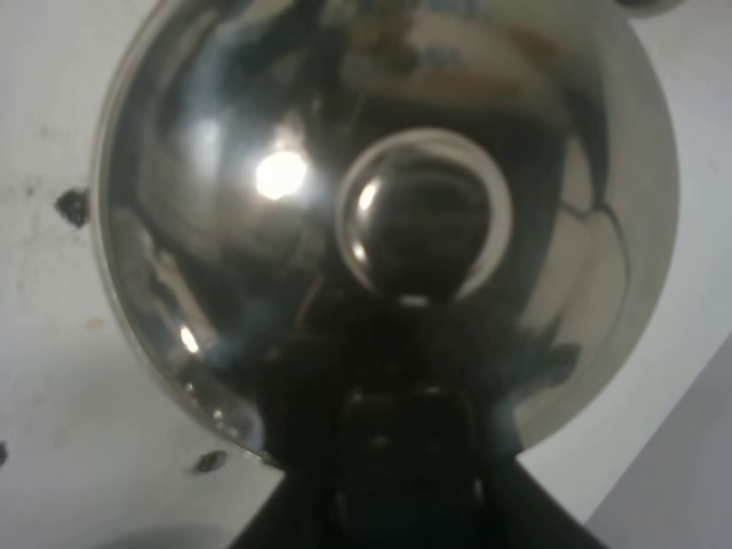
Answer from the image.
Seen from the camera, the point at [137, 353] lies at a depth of 213 mm.
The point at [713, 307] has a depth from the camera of 371 mm.
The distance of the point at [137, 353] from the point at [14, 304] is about 39 mm.
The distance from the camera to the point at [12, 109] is 163 mm.
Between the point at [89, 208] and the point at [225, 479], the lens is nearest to the point at [89, 208].
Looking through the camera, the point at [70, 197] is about 180 mm away.
